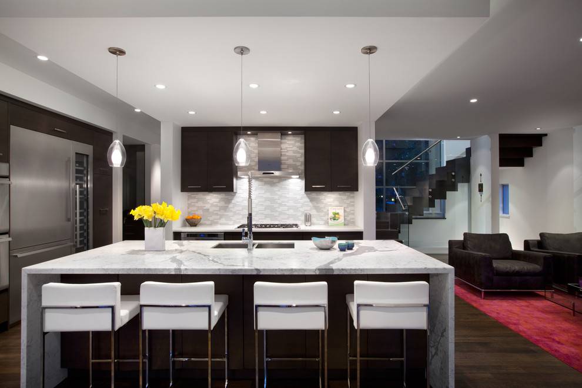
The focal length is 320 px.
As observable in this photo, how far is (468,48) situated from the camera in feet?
9.57

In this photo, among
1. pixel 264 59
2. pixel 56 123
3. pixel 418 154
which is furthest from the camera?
pixel 418 154

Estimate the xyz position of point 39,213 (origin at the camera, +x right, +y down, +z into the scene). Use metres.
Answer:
(-3.08, 0.23, 3.89)

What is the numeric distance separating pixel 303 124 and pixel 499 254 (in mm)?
3709

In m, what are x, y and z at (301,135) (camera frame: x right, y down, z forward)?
(0.18, -1.01, 5.52)

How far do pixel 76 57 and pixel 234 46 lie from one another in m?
1.34

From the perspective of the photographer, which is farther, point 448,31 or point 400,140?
point 400,140

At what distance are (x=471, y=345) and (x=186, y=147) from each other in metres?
4.71

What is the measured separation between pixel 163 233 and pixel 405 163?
697cm

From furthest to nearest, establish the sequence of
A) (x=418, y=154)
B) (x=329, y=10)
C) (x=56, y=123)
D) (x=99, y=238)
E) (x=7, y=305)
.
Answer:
(x=418, y=154), (x=99, y=238), (x=56, y=123), (x=7, y=305), (x=329, y=10)

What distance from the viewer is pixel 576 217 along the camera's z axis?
625cm

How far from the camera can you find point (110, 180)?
5414mm

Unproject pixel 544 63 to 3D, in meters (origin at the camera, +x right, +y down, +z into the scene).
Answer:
(2.60, -1.33, 3.26)

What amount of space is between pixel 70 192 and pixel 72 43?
2.70 metres

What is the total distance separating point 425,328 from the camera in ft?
6.91

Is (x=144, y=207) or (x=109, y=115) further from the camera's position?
(x=109, y=115)

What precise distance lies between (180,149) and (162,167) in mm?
464

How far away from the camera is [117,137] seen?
556 cm

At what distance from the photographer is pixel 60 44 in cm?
239

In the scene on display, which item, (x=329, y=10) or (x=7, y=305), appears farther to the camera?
(x=7, y=305)

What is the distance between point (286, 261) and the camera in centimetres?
238

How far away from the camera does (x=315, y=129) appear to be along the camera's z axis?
5293 millimetres

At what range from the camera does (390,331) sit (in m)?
2.51
